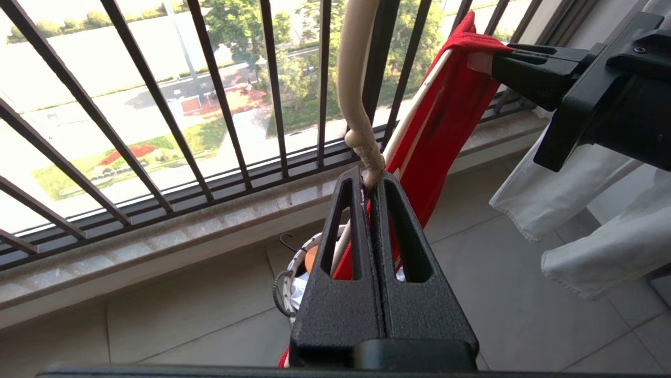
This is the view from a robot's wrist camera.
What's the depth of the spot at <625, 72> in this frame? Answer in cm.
17.4
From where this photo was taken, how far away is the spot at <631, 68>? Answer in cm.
17.1
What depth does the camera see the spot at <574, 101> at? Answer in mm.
171
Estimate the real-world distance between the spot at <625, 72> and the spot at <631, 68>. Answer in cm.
0.3
